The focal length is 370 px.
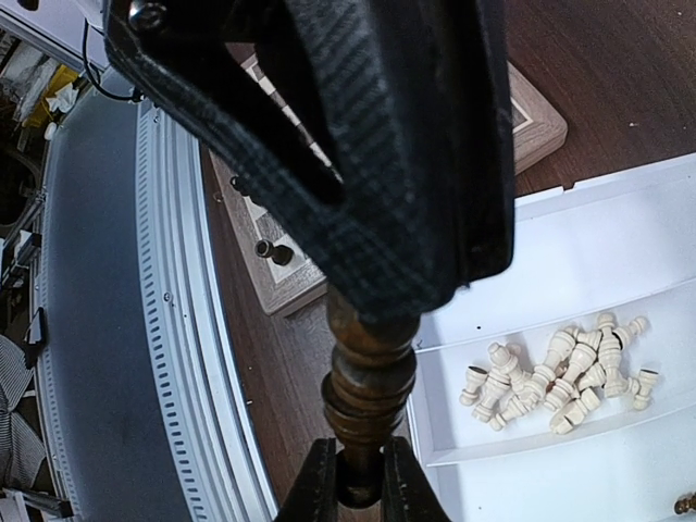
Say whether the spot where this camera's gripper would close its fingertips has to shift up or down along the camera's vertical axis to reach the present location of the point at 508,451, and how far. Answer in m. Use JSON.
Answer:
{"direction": "down", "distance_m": 0.072}

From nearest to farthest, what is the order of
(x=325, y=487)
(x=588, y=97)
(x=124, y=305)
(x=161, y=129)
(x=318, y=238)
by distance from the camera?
1. (x=318, y=238)
2. (x=325, y=487)
3. (x=588, y=97)
4. (x=124, y=305)
5. (x=161, y=129)

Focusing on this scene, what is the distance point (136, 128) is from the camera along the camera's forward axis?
0.493m

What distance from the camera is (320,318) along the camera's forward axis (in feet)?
1.009

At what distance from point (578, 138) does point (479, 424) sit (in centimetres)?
23.5

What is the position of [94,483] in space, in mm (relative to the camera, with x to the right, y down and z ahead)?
(-403, 349, 398)

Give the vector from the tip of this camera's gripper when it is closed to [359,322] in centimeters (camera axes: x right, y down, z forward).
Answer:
(-0.1, -4.5, -3.7)

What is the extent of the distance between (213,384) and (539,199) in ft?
1.087

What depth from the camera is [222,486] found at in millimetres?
309

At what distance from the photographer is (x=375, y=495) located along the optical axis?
0.268ft

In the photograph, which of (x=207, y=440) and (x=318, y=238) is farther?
(x=207, y=440)

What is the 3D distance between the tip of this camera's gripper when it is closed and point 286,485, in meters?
0.255

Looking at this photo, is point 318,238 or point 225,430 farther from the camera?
point 225,430

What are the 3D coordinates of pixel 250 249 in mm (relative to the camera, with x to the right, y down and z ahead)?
(-91, -8, 319)

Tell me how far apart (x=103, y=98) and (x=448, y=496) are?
33.86 inches

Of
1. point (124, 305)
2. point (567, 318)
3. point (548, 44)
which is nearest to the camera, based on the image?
point (567, 318)

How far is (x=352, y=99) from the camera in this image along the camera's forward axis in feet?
0.112

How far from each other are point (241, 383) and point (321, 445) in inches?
10.61

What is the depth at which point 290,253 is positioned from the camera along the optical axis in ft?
0.983

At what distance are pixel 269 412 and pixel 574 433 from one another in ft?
0.826

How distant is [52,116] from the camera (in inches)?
28.32

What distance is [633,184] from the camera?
208 millimetres

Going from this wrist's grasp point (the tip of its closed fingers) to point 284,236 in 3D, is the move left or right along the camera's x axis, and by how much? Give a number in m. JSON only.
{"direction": "left", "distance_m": 0.060}

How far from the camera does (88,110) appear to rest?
0.617 meters

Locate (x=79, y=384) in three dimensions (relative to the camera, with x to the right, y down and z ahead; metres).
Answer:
(-0.425, 0.195, 0.440)

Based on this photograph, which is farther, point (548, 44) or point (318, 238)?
point (548, 44)

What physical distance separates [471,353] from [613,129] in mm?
217
